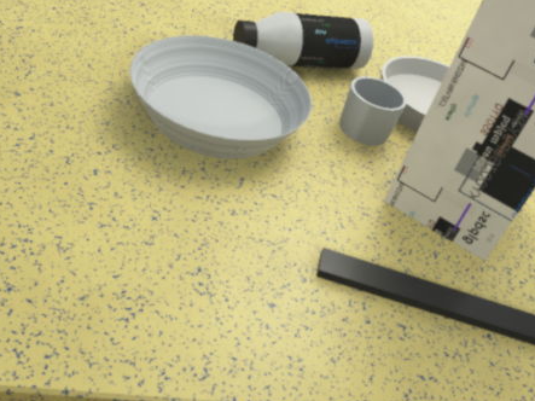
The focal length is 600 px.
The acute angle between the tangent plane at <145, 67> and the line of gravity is 28 degrees.
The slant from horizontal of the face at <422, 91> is 0 degrees.
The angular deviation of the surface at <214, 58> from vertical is 29 degrees.
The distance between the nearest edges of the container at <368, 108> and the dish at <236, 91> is 3.8 centimeters.
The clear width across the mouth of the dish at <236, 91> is 14.3 centimeters.
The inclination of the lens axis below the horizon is 41 degrees.
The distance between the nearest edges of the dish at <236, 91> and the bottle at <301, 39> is 1.3 centimeters.
